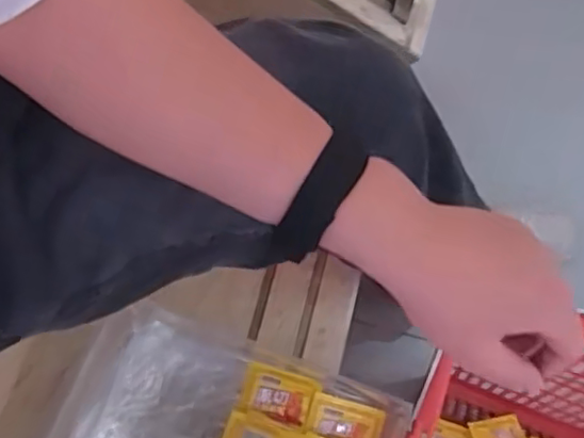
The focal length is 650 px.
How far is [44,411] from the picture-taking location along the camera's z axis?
2.152 ft

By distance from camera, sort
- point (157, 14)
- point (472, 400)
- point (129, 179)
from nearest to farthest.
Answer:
point (157, 14)
point (129, 179)
point (472, 400)

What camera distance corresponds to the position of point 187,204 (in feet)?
1.399

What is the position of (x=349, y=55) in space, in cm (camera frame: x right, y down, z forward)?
(3.8, -11.2, 43.7)

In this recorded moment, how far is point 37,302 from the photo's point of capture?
16.52 inches

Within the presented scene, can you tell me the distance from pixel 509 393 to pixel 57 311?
23.31 inches

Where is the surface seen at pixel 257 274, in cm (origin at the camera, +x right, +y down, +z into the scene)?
(-3.8, 5.8, 69.9)

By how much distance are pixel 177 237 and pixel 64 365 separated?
33.0 centimetres

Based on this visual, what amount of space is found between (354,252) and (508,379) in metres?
0.119

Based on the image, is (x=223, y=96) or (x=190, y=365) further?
(x=190, y=365)

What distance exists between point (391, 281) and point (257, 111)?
116 millimetres

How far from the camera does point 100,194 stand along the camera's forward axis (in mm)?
409

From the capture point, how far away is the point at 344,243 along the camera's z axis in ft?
1.126

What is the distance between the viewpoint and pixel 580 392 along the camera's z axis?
0.721 m

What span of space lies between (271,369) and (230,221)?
8.35 inches

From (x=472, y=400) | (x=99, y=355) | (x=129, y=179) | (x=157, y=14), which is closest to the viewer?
(x=157, y=14)

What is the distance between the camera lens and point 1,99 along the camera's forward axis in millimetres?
374

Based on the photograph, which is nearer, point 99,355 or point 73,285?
point 73,285

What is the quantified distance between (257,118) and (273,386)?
12.65 inches

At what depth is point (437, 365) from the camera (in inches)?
21.86

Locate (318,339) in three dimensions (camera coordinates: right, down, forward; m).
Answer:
(0.026, 0.125, 0.692)

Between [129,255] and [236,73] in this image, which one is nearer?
[236,73]

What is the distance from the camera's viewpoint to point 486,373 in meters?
0.370
